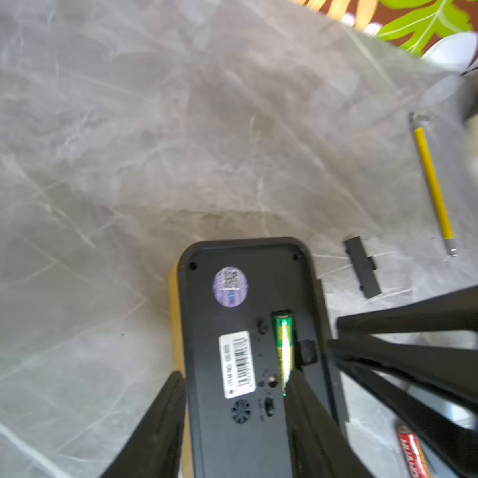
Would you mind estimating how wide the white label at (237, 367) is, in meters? 0.019 meters
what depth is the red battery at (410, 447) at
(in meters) 0.222 meters
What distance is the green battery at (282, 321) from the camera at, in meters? 0.174 meters
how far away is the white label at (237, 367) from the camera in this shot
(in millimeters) 158 millimeters
